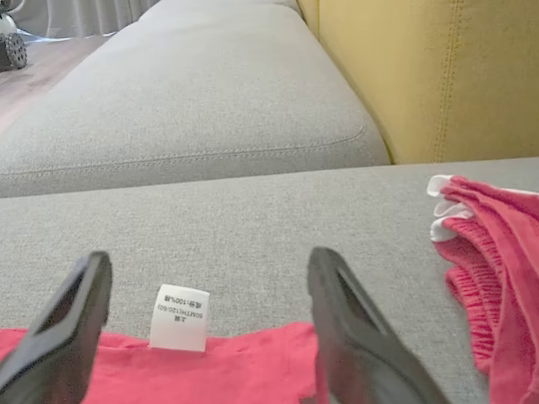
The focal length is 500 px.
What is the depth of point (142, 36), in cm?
115.7
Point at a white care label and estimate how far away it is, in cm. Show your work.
Location: (181, 310)
Edges: (176, 349), (184, 287)
Span in the image = √((184 - 176)² + (349 - 287)²) = 63 px
Physical span ≈ 3.0 cm
Distance from the camera = focal length × physical span / span in the image = 500 × 3.0 / 63 = 23.8 cm
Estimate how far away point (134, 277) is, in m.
0.299
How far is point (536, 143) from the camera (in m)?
0.487
